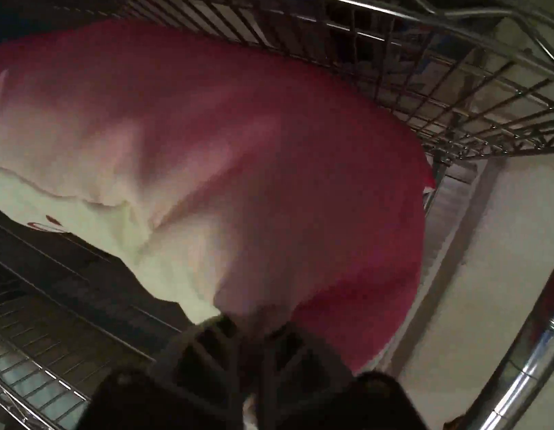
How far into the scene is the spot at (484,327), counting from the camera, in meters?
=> 0.623
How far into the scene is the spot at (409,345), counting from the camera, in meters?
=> 0.674
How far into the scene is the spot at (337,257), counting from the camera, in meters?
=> 0.122
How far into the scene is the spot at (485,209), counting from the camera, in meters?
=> 0.604
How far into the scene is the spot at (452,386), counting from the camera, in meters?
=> 0.652
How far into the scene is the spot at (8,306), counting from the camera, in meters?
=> 0.355
